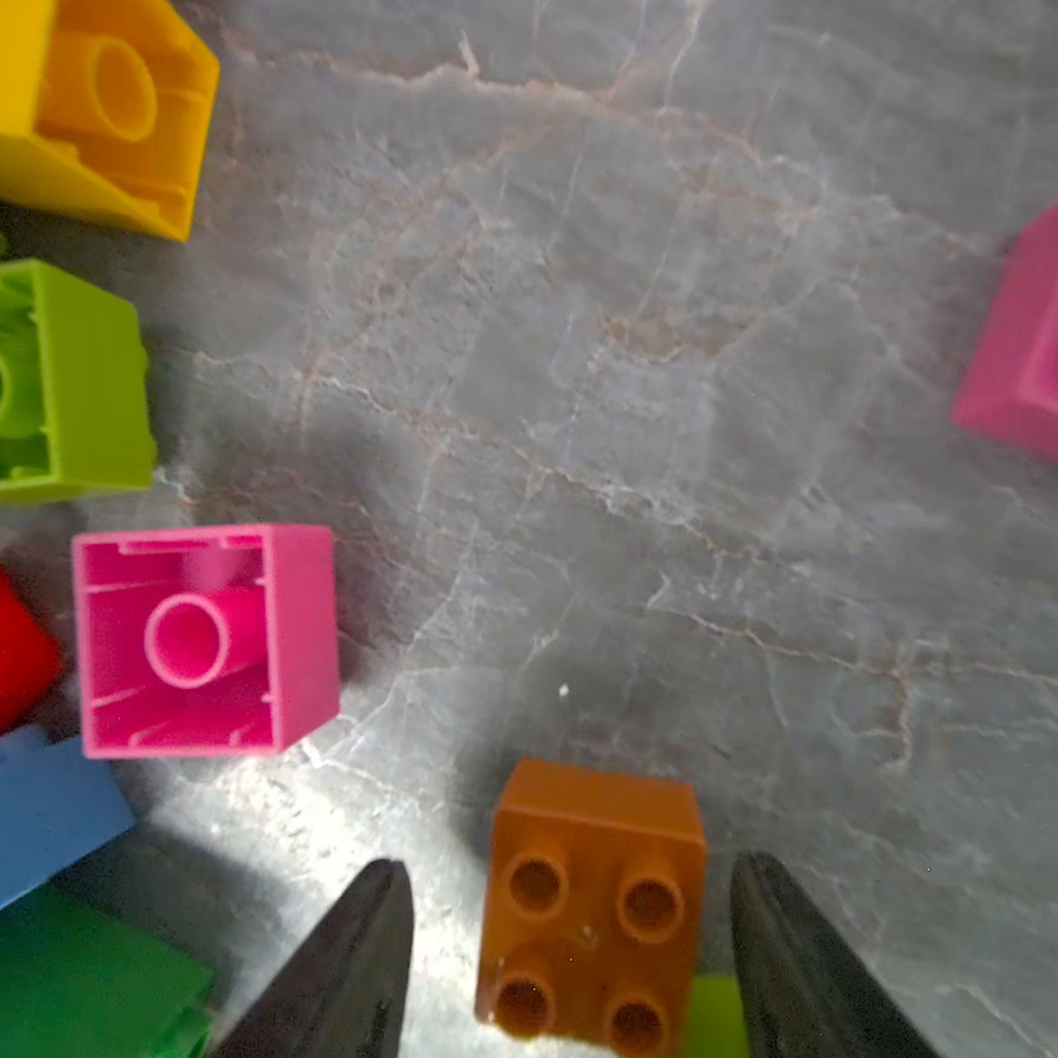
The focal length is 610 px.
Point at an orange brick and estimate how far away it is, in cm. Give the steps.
Location: (596, 842)
Endpoints: (487, 895), (698, 929)
Span in pixels = sqrt((698 - 487)**2 + (929 - 895)**2) = 214 px
True span ~ 3.0 cm
Distance from the camera = focal length * true span / span in pixels = 610 * 3.0 / 214 = 8.6 cm
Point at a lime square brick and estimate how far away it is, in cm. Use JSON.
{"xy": [4, 355], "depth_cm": 9.5}
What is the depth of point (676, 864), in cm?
8.6
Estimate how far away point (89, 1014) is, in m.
0.10
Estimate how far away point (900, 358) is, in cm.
10.3
